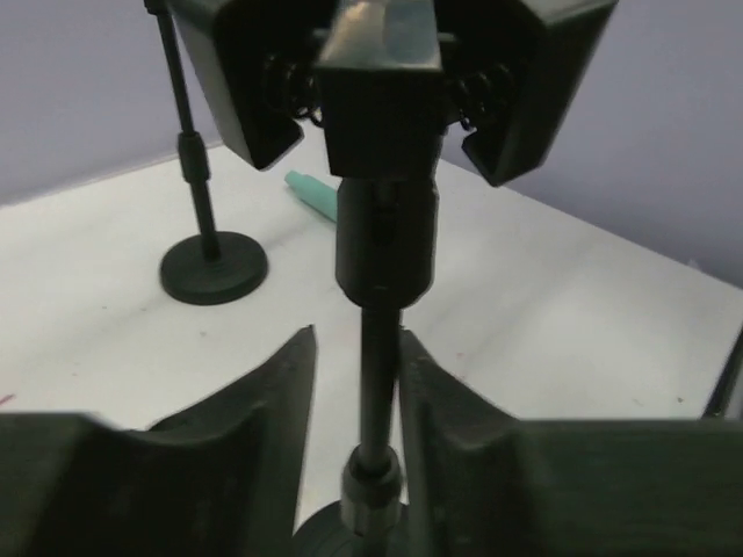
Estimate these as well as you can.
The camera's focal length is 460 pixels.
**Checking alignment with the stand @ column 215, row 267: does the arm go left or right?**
left

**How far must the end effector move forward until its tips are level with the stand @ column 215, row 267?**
23 centimeters

